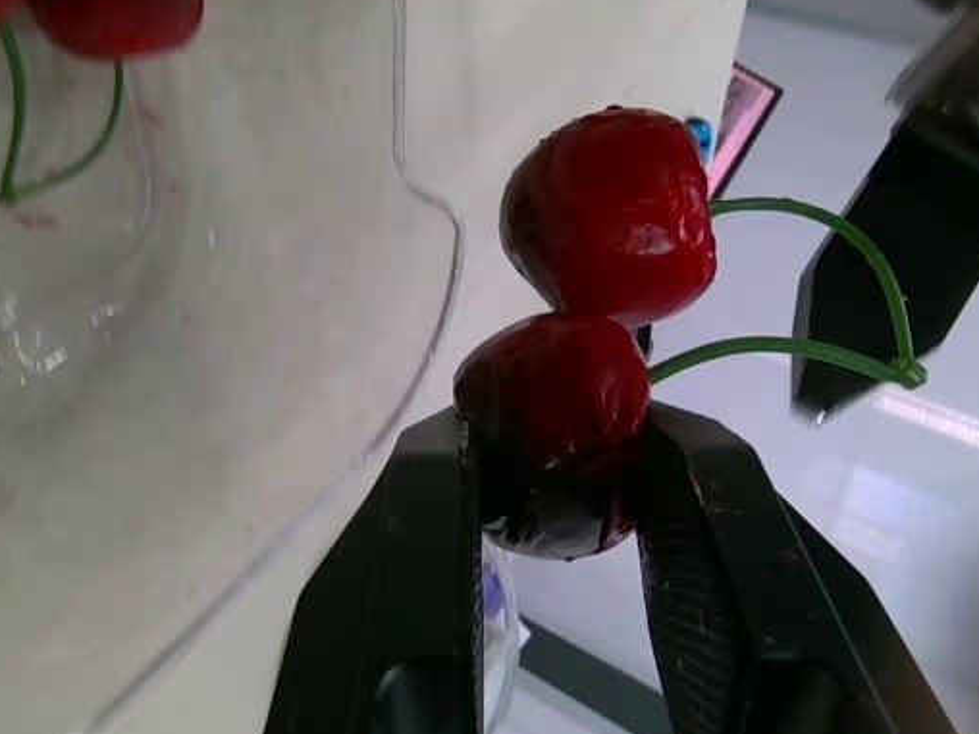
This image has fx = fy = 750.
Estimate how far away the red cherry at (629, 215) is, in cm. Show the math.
Physical size ≈ 2.6 cm
Opposite edges: (502, 231), (707, 206)
Size in pixels = √((707 - 502)² + (231 - 206)²) = 207 px
Distance from the camera = focal length × physical size / size in pixels = 750 × 2.6 / 207 = 9.4 cm
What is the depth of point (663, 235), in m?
0.091
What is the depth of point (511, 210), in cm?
9.7
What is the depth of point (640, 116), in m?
0.094
